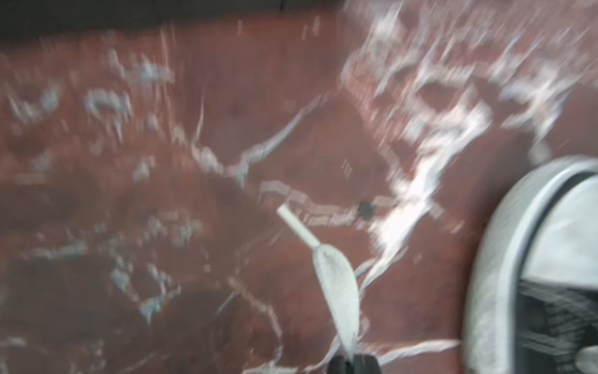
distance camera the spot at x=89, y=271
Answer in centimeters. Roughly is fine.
14

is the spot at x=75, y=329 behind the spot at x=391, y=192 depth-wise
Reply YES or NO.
NO

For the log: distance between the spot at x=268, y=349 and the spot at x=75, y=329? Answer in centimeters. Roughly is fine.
7

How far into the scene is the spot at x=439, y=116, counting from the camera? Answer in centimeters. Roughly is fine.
18

